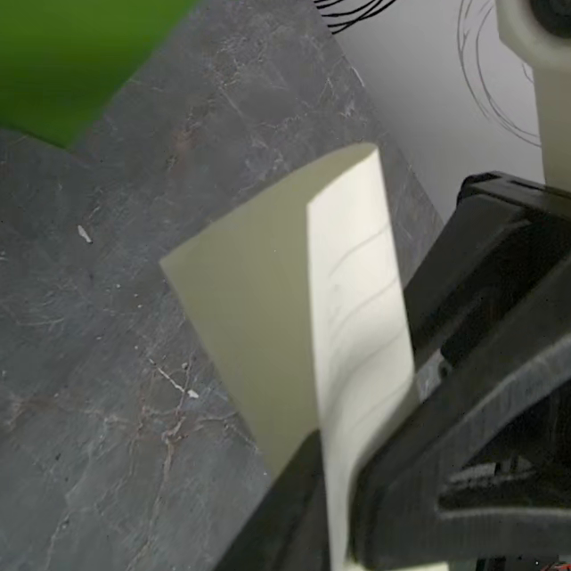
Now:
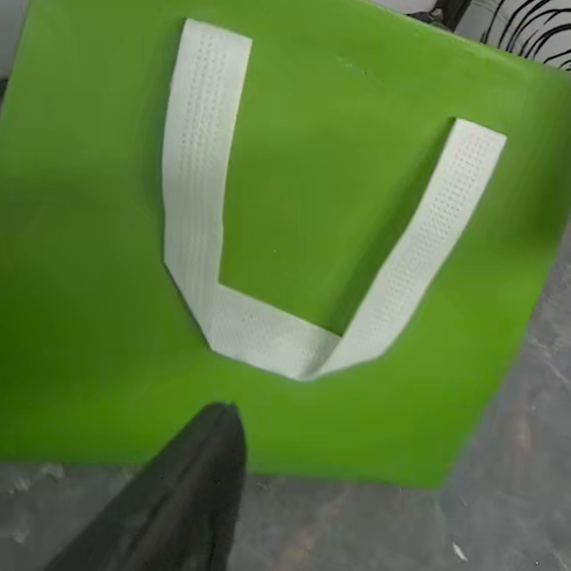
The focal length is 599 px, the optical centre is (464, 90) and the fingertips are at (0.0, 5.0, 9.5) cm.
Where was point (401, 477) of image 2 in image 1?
[9, 118]
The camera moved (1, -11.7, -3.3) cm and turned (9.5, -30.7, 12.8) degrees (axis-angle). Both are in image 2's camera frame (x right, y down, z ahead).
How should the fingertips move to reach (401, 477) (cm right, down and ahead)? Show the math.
In image 1: (9, 118)
Lens distortion: small, but non-square pixels can throw off triangulation
Estimated depth ≈ 31.2 cm
Right of the camera ≈ -3.3 cm
Down from the camera ≈ 18.9 cm
From the fingertips = (right, down, depth) - fingertips = (-3.3, 18.9, 31.2) - (0.0, 5.0, 9.5) = (-3.3, 13.9, 21.7) cm
Is that point where the fingertips would close? no
